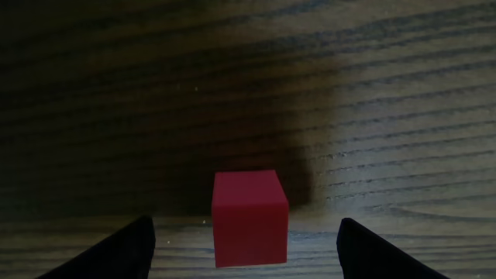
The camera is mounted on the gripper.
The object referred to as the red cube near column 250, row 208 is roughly 1.4 inches long.
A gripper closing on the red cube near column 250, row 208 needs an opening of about 1.0 inches.
